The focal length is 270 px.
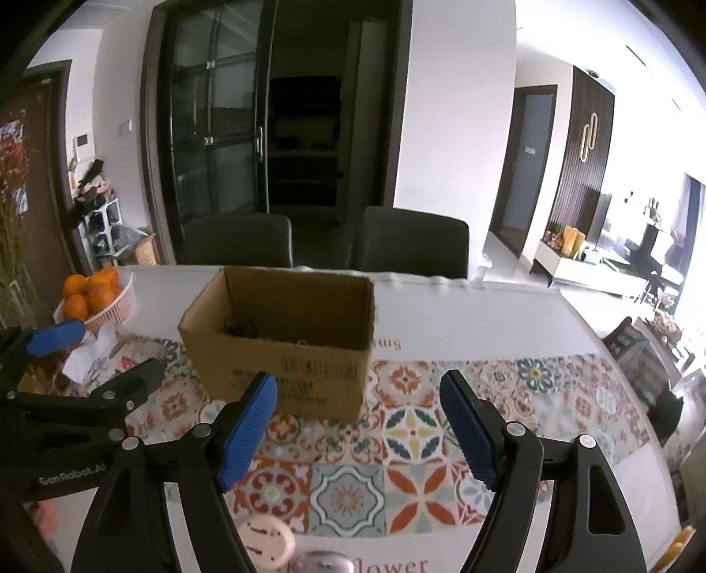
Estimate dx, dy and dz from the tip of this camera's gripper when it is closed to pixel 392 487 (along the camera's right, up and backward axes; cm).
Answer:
(4.4, -19.6, -15.5)

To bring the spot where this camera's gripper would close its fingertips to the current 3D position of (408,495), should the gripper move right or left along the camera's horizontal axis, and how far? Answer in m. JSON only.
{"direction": "right", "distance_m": 0.063}

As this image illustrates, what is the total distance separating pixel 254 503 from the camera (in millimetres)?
248

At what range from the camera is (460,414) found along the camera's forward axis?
90mm

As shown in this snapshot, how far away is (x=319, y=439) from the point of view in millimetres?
336

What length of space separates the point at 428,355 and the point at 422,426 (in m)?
0.149

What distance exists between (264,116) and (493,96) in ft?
4.093

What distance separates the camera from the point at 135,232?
51.32 inches

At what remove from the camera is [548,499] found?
9.45 inches

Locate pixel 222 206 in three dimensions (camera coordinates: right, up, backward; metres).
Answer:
(-0.858, 0.614, -1.498)

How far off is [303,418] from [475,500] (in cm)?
26.9

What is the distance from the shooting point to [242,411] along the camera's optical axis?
84 mm

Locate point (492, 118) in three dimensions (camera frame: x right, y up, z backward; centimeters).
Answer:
(72.5, 99.7, -107.7)

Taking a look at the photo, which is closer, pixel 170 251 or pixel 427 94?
pixel 427 94

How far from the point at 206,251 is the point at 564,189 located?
291.9 cm

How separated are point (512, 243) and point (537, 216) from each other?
2.329 ft

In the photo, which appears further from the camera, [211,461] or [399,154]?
[399,154]

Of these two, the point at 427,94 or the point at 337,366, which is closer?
the point at 337,366

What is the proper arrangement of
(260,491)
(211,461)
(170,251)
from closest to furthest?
(211,461)
(260,491)
(170,251)

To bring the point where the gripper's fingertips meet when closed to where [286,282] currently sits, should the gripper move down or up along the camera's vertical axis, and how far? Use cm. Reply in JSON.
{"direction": "up", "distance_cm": 6.8}

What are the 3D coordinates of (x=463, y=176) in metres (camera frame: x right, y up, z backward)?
(0.585, 0.698, -1.295)

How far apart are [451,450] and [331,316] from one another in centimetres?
27.4

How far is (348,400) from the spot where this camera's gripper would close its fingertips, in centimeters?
20.9

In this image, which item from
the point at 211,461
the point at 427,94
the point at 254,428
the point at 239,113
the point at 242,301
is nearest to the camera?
the point at 211,461

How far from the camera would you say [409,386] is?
1.378ft

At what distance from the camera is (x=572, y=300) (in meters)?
1.999

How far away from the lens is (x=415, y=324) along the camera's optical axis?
0.548m
